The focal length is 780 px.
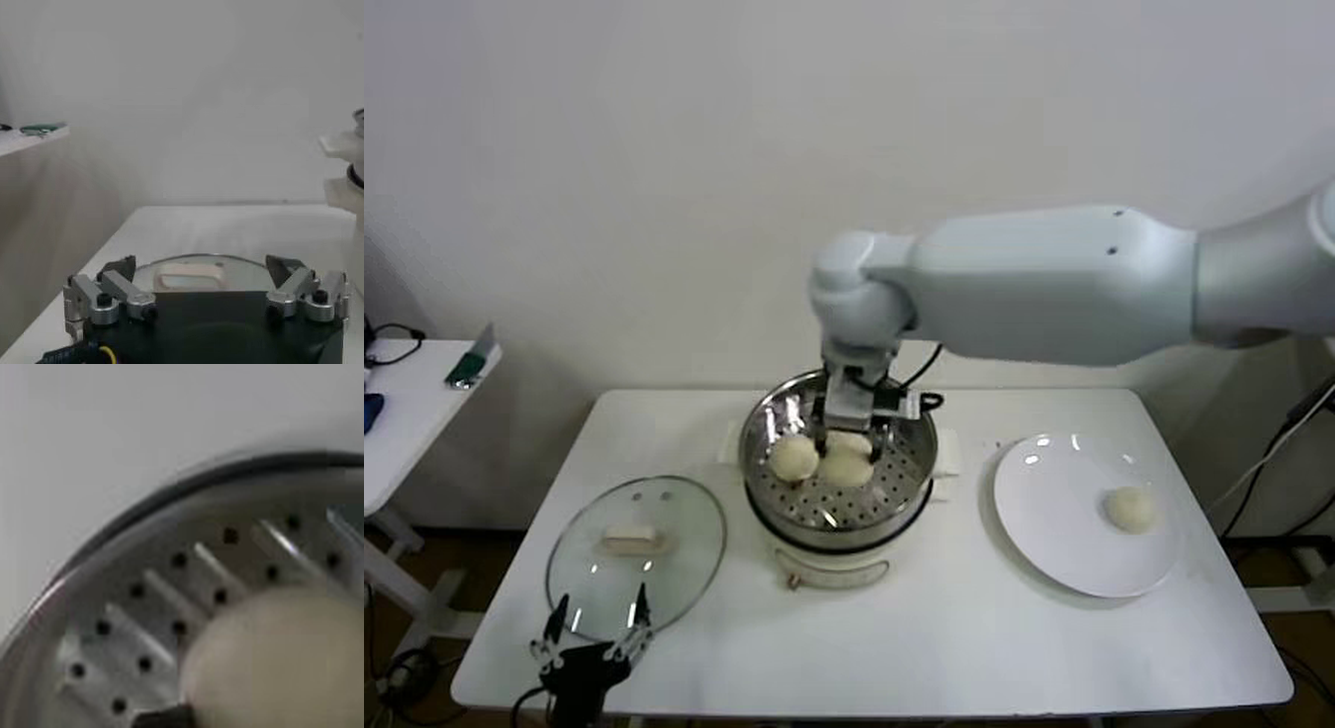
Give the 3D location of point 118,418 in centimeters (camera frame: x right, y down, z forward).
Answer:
(-3.8, -7.7, 47.8)

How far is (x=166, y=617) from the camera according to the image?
1.123 ft

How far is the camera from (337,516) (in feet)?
1.094

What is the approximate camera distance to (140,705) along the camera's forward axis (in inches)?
13.78

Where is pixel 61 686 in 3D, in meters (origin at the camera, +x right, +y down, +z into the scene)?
(-0.052, 0.062, 0.349)

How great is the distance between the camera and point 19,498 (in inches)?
19.14

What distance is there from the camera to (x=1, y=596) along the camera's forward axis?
19.54 inches

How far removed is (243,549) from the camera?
1.105 ft

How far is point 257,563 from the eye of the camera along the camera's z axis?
13.30 inches

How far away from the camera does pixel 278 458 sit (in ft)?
1.014

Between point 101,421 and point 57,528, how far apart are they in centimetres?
7.2

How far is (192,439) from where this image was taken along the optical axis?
1.573ft

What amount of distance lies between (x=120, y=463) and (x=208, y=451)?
0.055 metres

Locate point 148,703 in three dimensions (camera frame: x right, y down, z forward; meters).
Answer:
(-0.014, 0.070, 0.349)
